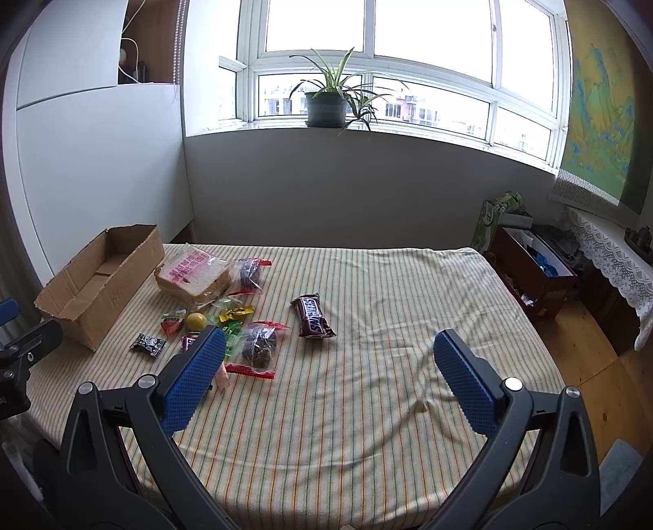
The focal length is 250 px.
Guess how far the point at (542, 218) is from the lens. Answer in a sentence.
Seen from the camera, the point at (542, 218) lies at a depth of 82.5 centimeters.

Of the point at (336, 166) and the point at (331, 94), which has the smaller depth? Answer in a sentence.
In the depth comparison of the point at (336, 166) and the point at (331, 94), the closer one is the point at (331, 94).

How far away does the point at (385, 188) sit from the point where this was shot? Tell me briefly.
The scene depth at the point at (385, 188) is 80.5 centimeters.

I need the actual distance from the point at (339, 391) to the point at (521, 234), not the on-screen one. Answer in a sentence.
A straight line from the point at (339, 391) to the point at (521, 234) would be 86.5 centimeters long.

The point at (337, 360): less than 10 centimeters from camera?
no

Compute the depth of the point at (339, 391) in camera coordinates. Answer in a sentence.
Relative to the camera, the point at (339, 391) sits at a depth of 22.5 centimeters.

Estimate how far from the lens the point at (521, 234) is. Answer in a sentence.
The distance between the lens and the point at (521, 234) is 70.5 centimeters.

